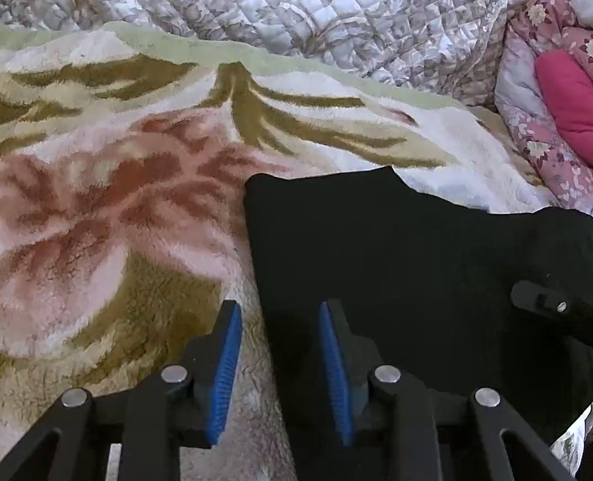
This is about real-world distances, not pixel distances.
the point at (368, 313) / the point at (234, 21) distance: 39 centimetres.
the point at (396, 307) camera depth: 18 centimetres.
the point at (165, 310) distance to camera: 14 centimetres.
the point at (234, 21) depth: 36 centimetres.
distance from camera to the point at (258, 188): 20 centimetres.
